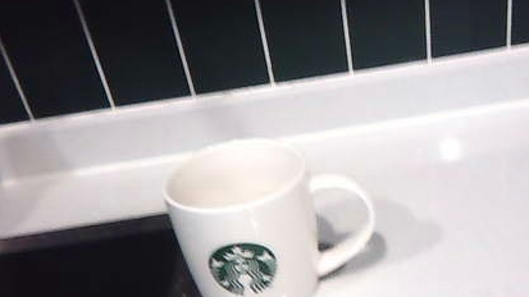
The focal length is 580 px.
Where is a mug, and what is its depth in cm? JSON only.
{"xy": [229, 257], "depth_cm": 33.0}
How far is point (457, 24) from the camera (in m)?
0.553
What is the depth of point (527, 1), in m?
0.549
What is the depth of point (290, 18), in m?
0.534
